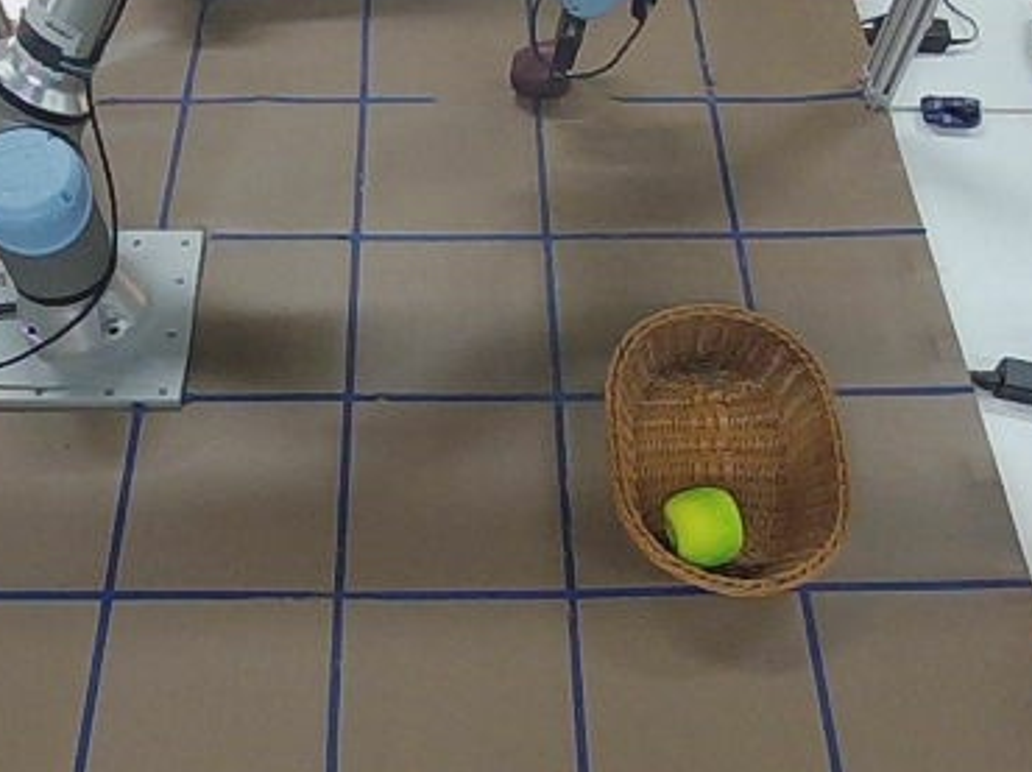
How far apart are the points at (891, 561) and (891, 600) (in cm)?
4.6
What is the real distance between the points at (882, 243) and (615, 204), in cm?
33.7
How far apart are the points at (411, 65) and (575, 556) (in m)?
0.78
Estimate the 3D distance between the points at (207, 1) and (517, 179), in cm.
56.6
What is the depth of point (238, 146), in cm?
137.9
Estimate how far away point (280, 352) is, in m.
1.22
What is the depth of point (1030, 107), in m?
1.52
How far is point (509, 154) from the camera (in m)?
1.37
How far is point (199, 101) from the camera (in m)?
1.42
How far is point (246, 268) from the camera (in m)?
1.28
